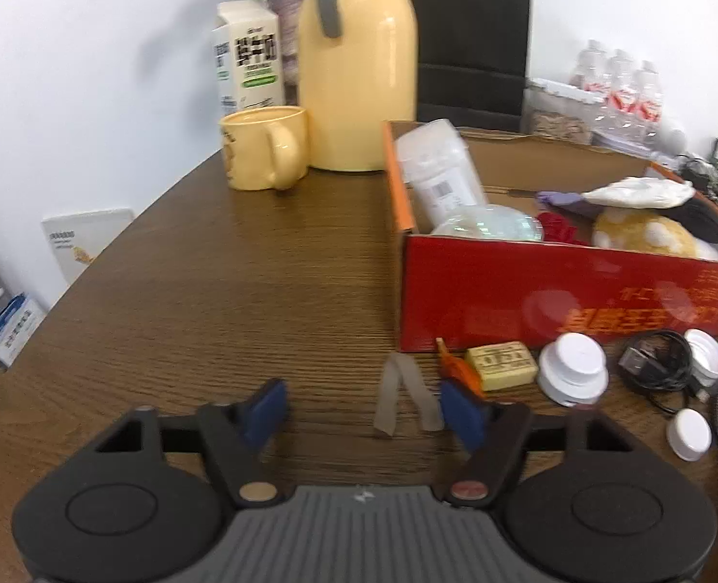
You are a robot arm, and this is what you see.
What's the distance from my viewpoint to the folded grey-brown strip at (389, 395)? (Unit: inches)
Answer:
6.6 in
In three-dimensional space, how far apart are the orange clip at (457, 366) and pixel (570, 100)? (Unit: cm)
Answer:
47.3 cm
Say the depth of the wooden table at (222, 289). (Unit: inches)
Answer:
9.3 in
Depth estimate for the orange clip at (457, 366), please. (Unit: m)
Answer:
0.166 m
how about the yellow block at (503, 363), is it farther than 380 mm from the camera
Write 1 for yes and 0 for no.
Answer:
0
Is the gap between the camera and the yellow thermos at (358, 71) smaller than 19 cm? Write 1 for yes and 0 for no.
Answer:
0
